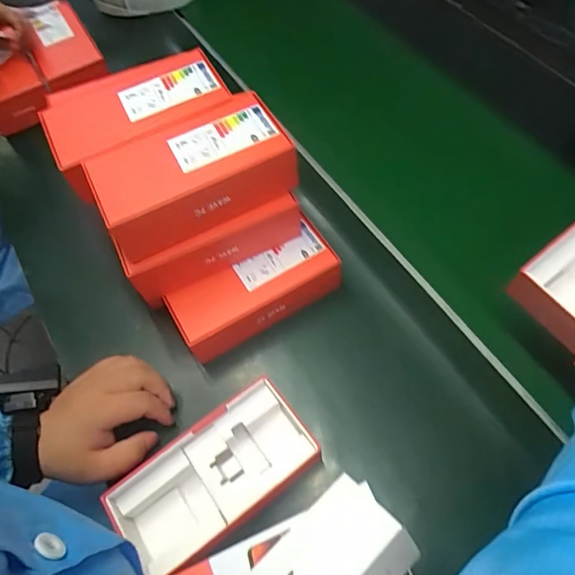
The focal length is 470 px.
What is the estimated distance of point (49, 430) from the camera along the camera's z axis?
0.440 metres

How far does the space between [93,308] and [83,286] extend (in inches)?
1.13

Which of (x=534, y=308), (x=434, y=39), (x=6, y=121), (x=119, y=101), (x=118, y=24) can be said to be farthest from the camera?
(x=434, y=39)

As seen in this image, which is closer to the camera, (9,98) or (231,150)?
(231,150)

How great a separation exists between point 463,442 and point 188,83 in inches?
18.54

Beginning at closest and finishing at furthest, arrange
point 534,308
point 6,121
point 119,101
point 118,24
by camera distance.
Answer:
1. point 534,308
2. point 119,101
3. point 6,121
4. point 118,24

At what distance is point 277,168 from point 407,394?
27.9 cm

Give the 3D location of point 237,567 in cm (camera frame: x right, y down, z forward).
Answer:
(-3.9, 21.8, 36.8)

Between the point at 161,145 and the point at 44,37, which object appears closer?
the point at 161,145

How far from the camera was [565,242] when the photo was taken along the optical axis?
16.39 inches

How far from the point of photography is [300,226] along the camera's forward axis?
1.652ft

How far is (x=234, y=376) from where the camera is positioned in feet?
1.704

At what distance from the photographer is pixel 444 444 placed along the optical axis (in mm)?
507

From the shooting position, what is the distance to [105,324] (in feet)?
1.802

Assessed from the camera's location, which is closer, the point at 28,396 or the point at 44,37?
the point at 28,396

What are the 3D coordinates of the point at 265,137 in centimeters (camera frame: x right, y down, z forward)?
(-2.1, -13.9, 43.7)

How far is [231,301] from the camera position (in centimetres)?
48.3

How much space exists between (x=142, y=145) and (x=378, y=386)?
34.9cm

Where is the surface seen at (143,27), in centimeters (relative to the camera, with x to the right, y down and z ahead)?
(-24.7, -44.6, 80.8)

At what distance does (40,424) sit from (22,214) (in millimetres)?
322

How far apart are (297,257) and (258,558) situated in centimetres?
28.3

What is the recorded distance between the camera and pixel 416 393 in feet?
1.692

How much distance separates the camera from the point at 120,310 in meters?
0.544
